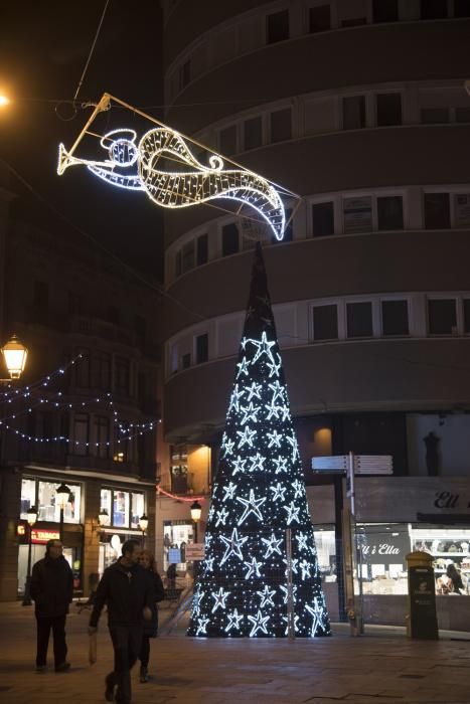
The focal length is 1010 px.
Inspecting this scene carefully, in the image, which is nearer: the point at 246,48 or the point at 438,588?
the point at 438,588

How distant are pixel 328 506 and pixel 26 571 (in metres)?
26.1

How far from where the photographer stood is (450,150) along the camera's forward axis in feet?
89.4

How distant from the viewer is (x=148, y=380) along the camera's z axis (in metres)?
63.1

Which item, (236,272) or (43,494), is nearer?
(236,272)

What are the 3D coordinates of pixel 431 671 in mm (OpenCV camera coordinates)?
(2608, 4246, 13367)

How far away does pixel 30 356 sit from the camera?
52.2m

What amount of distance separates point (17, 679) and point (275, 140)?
62.9 feet

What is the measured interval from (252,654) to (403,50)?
18316mm

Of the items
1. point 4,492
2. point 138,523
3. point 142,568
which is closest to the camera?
point 142,568

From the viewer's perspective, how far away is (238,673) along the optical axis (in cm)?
1327

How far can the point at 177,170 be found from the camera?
31.4m

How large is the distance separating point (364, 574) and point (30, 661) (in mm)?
11832

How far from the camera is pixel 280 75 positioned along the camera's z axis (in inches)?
1132

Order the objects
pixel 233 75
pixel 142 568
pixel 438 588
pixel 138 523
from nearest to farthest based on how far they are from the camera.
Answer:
pixel 142 568, pixel 438 588, pixel 233 75, pixel 138 523

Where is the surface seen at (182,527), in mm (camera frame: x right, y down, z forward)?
(-2805, 9411, 53906)

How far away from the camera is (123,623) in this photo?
10.8m

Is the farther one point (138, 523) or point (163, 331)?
point (138, 523)

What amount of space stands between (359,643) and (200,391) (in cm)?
1238

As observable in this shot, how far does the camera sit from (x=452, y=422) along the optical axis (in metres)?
27.2

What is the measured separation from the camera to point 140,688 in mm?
12250

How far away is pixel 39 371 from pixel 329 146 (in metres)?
28.9

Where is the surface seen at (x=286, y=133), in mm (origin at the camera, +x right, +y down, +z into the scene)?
(1465, -6246, 28703)
